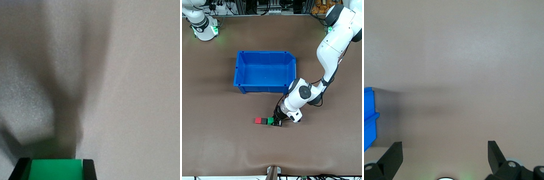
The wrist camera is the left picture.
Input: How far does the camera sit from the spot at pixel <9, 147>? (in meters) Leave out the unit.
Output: 0.141
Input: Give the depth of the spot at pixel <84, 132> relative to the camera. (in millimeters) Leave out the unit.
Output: 155
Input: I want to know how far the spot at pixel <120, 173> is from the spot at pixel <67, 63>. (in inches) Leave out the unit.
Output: 4.9
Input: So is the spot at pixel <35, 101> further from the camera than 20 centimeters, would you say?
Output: nope
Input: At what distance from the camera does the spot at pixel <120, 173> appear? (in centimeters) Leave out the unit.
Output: 20.2
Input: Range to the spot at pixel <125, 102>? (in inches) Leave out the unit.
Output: 5.9
